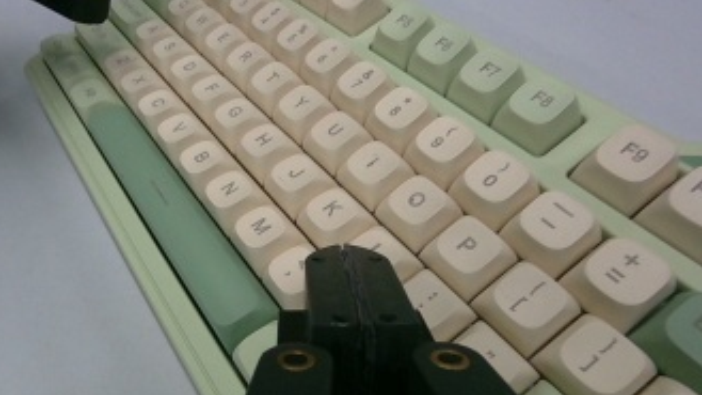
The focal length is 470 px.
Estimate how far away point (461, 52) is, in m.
0.14
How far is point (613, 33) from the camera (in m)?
0.19
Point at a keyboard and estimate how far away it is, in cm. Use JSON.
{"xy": [282, 129], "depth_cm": 15.7}
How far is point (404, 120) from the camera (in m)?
0.14
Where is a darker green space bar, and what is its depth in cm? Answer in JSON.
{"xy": [237, 308], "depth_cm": 12.1}
